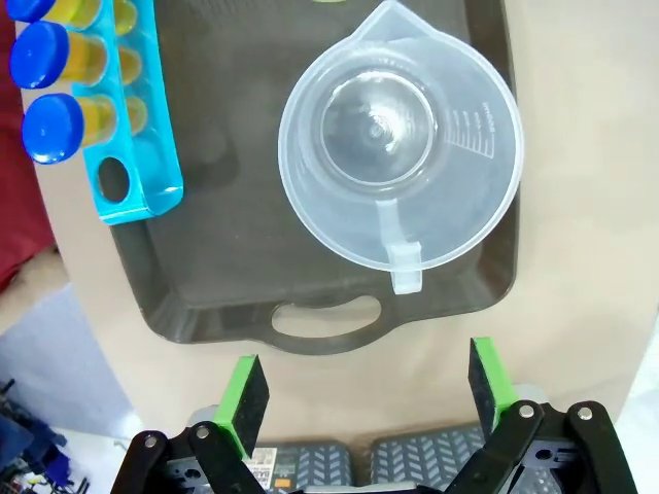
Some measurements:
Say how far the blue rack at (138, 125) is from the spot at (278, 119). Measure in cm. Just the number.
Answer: 9.2
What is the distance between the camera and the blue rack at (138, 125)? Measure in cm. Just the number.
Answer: 20.0
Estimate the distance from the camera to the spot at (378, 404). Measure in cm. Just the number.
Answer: 34.2
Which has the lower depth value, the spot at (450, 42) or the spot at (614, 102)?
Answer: spot at (450, 42)
